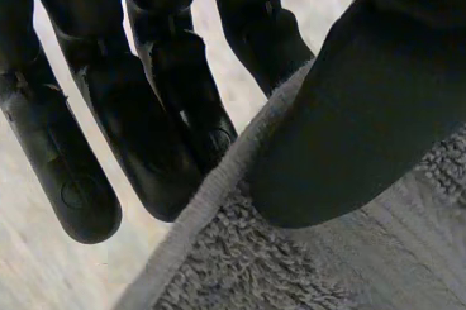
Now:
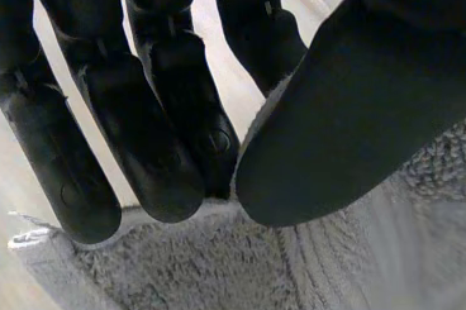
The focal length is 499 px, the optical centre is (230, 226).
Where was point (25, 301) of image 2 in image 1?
out of view
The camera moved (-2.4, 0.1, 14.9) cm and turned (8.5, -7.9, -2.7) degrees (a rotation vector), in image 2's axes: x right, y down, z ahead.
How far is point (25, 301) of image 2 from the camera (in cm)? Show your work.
Same point in image 1: out of view, so can't triangulate
Depth by eye ≈ 63.0 cm
